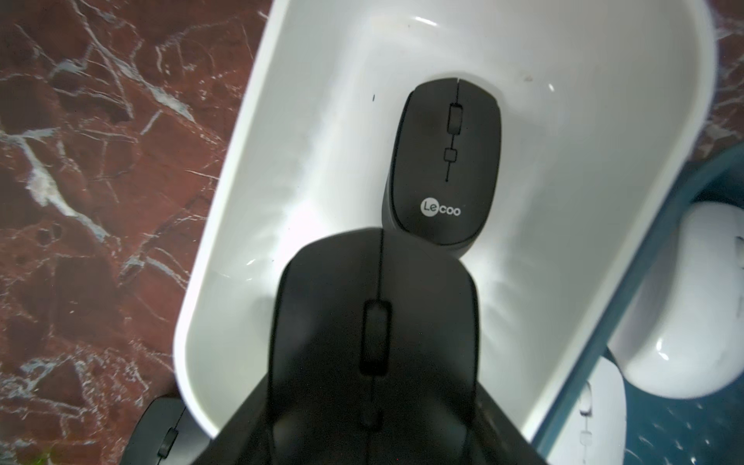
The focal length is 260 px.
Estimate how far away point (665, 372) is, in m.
0.152
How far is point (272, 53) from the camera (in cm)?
10.6
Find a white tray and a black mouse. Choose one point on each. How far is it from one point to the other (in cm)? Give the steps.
White tray: pixel (598, 73), depth ≈ 12.2 cm
Black mouse: pixel (440, 188), depth ≈ 14.0 cm
Offset across the image ≈ 8.4 cm
Depth offset = 14.0 − 12.2 = 1.8 cm
Distance = √(offset across the image² + depth offset²) = √(8.4² + 1.8²) = 8.6 cm
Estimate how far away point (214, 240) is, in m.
0.117
